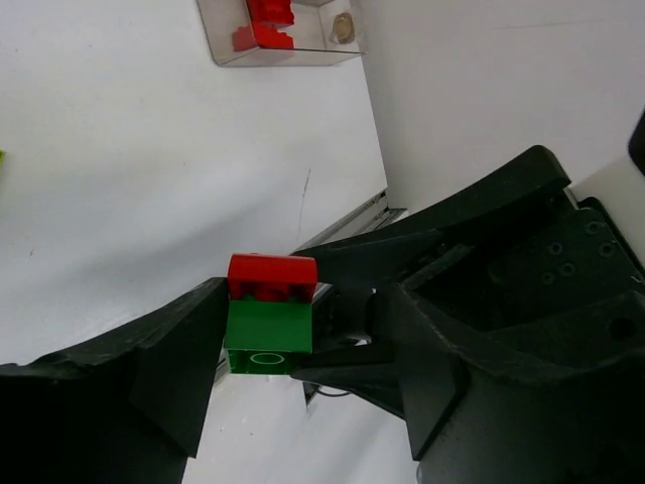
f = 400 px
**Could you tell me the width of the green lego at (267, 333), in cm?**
3.1 cm, roughly.

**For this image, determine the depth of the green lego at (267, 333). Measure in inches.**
Maybe 5.7 in.

